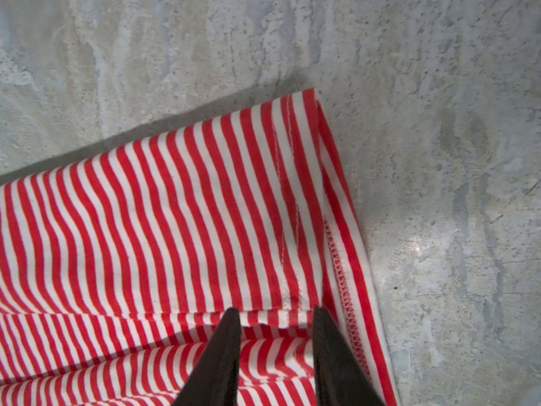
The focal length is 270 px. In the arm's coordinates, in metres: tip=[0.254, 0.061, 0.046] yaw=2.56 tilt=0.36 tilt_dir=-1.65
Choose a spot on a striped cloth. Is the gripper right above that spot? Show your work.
Striped cloth: at (61, 284)
Where the gripper would land: (284, 270)
Offset right in the picture: about -0.125 m
Offset up in the picture: about -0.019 m
Picture right, in the arm's axes = (cos(yaw), sin(yaw)) = (cos(2.56), sin(2.56)) = (-0.836, 0.549)
Picture up, in the arm's axes = (-sin(yaw), cos(yaw)) = (-0.549, -0.836)
Move = offset right * picture right + offset up * picture up = -0.125 * (-0.836, 0.549) + (-0.019) * (-0.549, -0.836) = (0.115, -0.053) m
Goal = tip + move = (0.254, 0.061) + (0.115, -0.053) = (0.369, 0.008) m
Distance to move = sqrt(0.115^2 + (-0.053)^2) = 0.127 m
Lined up (within 0.02 m)? 0.127 >= 0.02, so no
